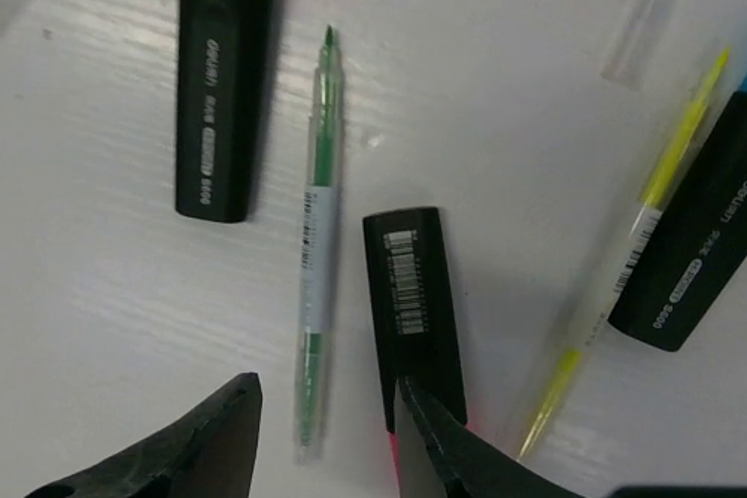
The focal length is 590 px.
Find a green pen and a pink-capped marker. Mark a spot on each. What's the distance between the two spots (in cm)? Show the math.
Green pen: at (319, 245), depth ≈ 19.1 cm
Pink-capped marker: at (412, 297), depth ≈ 18.2 cm
Gap in the image plane ≈ 3.4 cm
Depth gap = 19.1 - 18.2 = 0.9 cm
Straight-line distance = √(gap in the image plane² + depth gap²) = √(3.4² + 0.9²) = 3.5 cm
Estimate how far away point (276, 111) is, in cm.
18.2
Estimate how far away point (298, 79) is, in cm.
17.8
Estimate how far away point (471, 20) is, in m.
0.17
